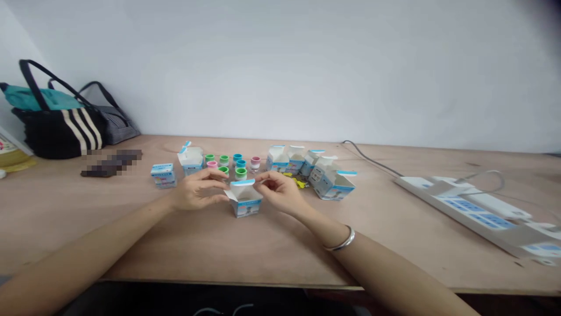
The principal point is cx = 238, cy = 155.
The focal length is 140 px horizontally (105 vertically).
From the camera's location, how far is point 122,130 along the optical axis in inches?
21.88

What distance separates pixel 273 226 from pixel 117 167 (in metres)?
0.52

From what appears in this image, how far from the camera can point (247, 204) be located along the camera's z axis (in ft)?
0.85

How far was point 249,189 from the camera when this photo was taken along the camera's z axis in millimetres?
309

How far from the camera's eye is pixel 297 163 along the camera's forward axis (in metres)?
0.40

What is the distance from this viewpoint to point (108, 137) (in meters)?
0.53

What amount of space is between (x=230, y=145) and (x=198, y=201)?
36.0cm

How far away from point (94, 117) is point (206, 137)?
0.38 meters

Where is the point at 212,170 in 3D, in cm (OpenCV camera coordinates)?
(-4.7, 3.7, 25.8)

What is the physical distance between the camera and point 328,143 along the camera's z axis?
0.68 meters

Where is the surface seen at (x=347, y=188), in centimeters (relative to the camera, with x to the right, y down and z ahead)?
(23.9, 9.7, 30.6)

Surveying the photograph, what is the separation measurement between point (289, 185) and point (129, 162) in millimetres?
533

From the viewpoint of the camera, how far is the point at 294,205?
0.22 meters

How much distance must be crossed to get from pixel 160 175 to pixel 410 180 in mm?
681

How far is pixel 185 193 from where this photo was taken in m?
0.23

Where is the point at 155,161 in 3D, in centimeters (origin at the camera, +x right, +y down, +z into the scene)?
(-30.8, 3.5, 52.0)

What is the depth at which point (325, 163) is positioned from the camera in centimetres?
36.5
